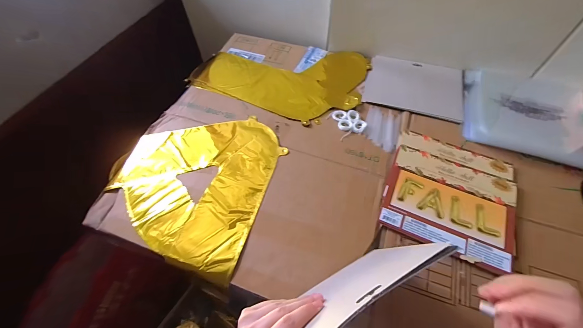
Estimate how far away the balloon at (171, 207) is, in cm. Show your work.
Edges: (254, 117), (185, 268)
Real span ~ 30.2 cm
Span in pixels = sqrt((254 - 185)**2 + (268 - 117)**2) = 166 px
Focal length ~ 270 px
Depth = focal length * real span / span in pixels = 270 * 30.2 / 166 = 49.1 cm
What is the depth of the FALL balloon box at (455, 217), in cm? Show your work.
Edges: (384, 187), (514, 231)
Real span ~ 22.4 cm
Span in pixels = sqrt((514 - 384)**2 + (231 - 187)**2) = 137 px
Depth = focal length * real span / span in pixels = 270 * 22.4 / 137 = 44.1 cm
